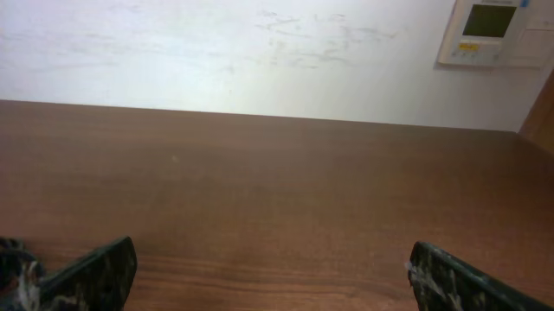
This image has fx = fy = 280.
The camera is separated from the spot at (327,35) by 21 inches.
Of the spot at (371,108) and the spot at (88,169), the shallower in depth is the spot at (88,169).
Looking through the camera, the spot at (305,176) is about 17 inches away.
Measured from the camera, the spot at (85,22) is 21 inches away.
